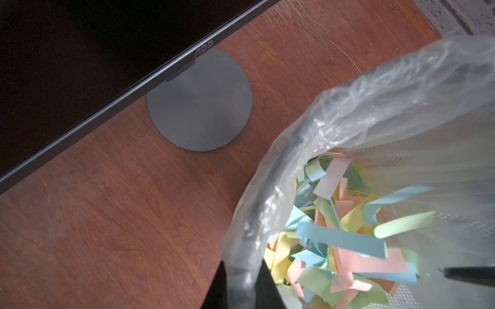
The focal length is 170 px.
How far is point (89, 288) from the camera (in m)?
0.279
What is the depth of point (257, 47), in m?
0.353
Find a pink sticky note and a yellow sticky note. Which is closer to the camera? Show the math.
Pink sticky note: at (353, 263), depth ≈ 16.3 cm
Yellow sticky note: at (270, 254), depth ≈ 19.5 cm
Depths: 16.3 < 19.5
Closer: pink sticky note
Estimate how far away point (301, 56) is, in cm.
36.1
